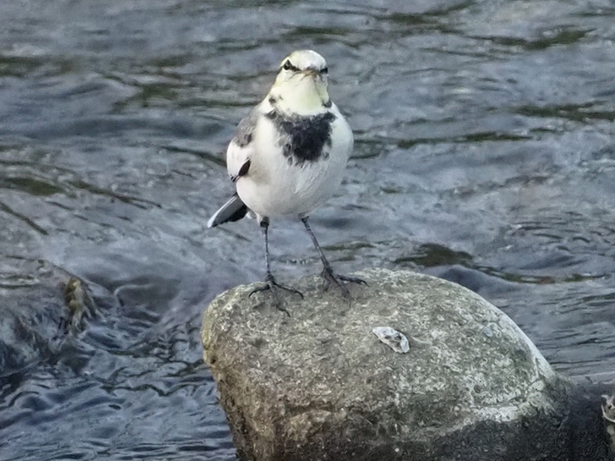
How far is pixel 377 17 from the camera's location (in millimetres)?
13605

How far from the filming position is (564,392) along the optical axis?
20.7 feet

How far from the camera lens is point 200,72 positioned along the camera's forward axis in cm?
1278

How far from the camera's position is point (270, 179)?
6.31m

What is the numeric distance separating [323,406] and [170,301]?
3.44 m

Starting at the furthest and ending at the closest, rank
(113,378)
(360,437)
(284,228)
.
(284,228)
(113,378)
(360,437)

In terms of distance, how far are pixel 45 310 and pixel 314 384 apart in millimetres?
3167

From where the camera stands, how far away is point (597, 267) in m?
9.39

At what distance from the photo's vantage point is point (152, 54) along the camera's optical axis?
42.9ft

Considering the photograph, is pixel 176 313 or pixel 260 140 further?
pixel 176 313

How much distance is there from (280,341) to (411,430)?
2.52 ft

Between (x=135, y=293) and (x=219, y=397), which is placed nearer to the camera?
(x=219, y=397)

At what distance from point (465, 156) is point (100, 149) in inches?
124

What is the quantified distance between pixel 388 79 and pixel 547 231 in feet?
9.82

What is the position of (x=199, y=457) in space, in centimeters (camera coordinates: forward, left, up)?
(711, 58, -122)

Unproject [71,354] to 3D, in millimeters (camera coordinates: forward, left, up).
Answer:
(8250, 1472, -773)

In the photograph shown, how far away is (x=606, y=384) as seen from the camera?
6.55m

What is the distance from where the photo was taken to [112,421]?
7564mm

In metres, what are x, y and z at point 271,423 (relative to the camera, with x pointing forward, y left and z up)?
(5.96, 0.16, -0.87)

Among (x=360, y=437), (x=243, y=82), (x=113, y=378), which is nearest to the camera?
(x=360, y=437)

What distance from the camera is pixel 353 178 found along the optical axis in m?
11.0

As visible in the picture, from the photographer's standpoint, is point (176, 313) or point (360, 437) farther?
point (176, 313)

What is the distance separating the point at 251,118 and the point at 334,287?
3.05 ft
